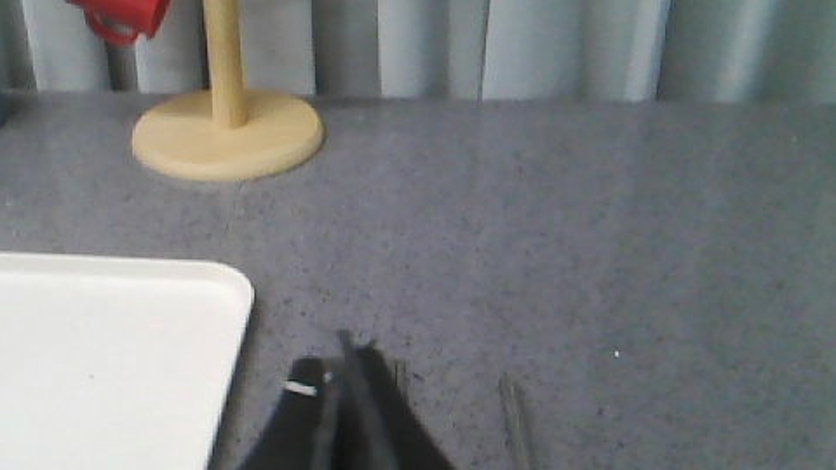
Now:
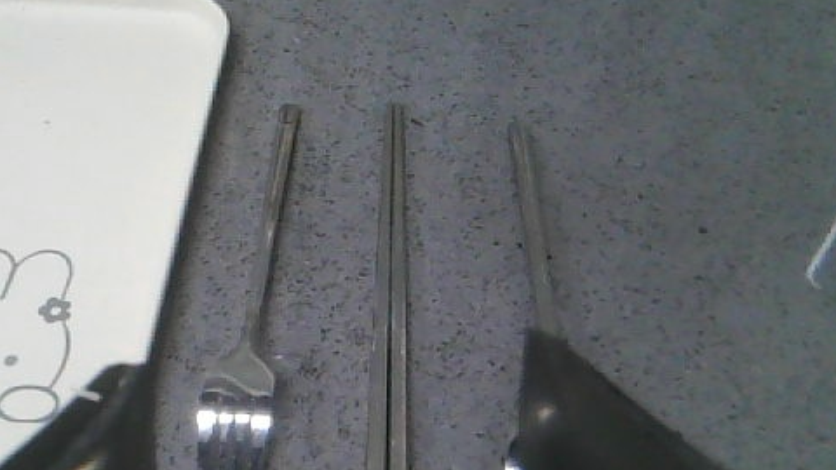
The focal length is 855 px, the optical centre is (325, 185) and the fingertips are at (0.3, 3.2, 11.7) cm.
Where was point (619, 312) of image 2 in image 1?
out of view
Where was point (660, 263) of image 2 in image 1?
out of view
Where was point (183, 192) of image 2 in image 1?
[209, 438]
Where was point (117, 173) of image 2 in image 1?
[151, 421]
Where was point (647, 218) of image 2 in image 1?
[627, 464]
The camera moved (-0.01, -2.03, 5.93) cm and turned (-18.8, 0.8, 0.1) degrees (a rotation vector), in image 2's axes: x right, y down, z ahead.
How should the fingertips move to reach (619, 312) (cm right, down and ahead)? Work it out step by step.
In image 1: out of view, so can't triangulate
Depth by eye ≈ 32.1 cm
Right of the camera ≈ 10.9 cm
Down from the camera ≈ 4.7 cm
Offset = (right, down, depth) - fingertips = (10.9, 4.7, 32.1) - (0.3, 3.2, 11.7) = (10.6, 1.5, 20.4) cm
Would the fingertips close on that exact spot? no
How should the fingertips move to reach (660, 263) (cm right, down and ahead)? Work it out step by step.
In image 1: out of view, so can't triangulate
Depth by eye ≈ 33.5 cm
Right of the camera = (x - centre x) * depth / focal length = (660 - 325) * 33.5 / 855 = 13.1 cm
Down from the camera = (y - centre y) * depth / focal length = (263 - 185) * 33.5 / 855 = 3.1 cm
Offset = (right, down, depth) - fingertips = (13.1, 3.1, 33.5) - (0.3, 3.2, 11.7) = (12.8, -0.1, 21.8) cm
Would the fingertips close on that exact spot? no
